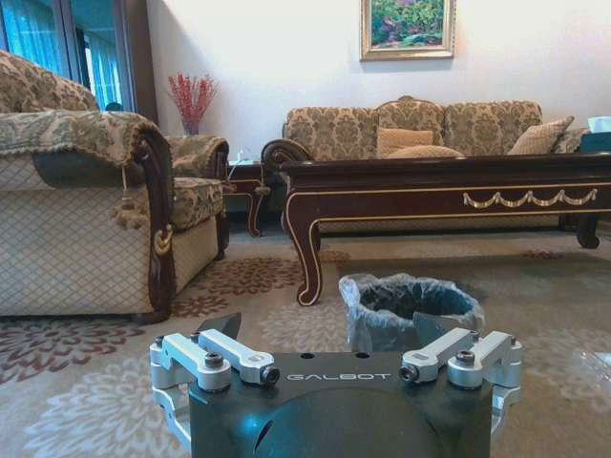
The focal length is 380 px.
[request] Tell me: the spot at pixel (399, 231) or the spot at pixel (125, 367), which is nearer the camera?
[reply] spot at pixel (125, 367)
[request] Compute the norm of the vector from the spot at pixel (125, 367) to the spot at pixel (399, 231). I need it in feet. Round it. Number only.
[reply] 6
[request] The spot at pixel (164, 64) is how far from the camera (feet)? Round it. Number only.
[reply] 11
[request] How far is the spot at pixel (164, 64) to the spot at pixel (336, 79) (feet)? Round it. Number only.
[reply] 5
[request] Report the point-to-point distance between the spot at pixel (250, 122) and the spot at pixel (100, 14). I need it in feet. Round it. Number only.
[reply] 5
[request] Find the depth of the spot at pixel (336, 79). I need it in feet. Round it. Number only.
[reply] 11
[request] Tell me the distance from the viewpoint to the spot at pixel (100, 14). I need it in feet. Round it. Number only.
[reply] 9
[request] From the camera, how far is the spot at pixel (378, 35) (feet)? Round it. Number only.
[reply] 11
